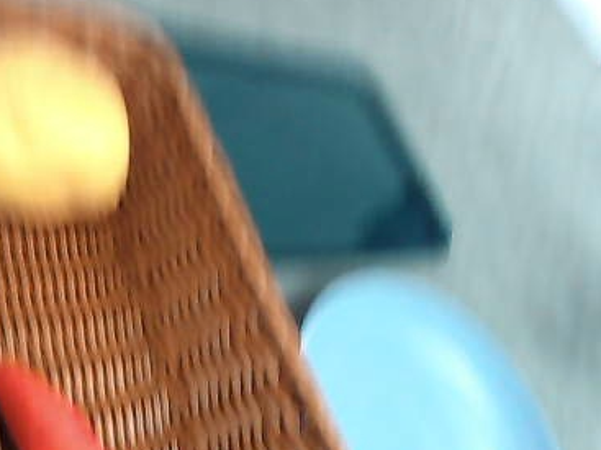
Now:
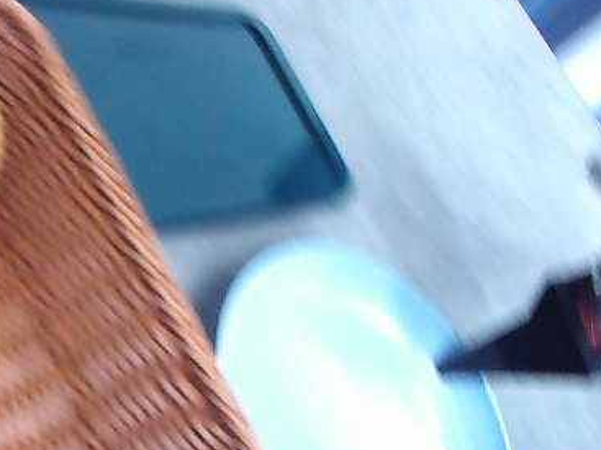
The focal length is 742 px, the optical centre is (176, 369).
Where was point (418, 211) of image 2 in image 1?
[512, 274]
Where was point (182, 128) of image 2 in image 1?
[291, 173]
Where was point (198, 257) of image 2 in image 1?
[299, 294]
